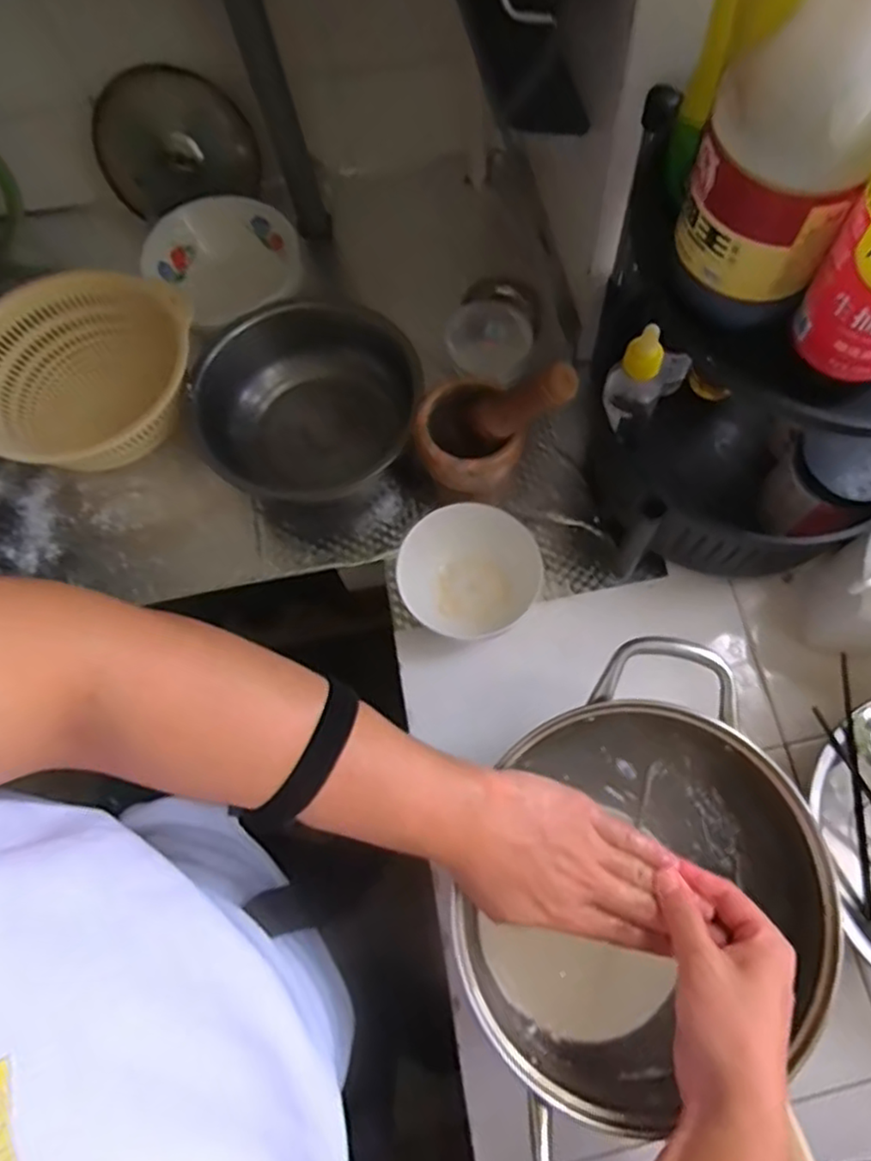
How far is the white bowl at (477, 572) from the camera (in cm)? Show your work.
Edges: (394, 572), (543, 572)
True size ≈ 13.8 cm
Apparent size = 543 - 394 = 149 px
Focal length ≈ 680 px
Distance from the camera = focal length × true size / apparent size = 680 × 13.8 / 149 = 63.0 cm
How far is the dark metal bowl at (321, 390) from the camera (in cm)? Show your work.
Edges: (190, 399), (420, 399)
True size ≈ 23.4 cm
Apparent size = 420 - 190 = 230 px
Distance from the camera = focal length × true size / apparent size = 680 × 23.4 / 230 = 69.2 cm
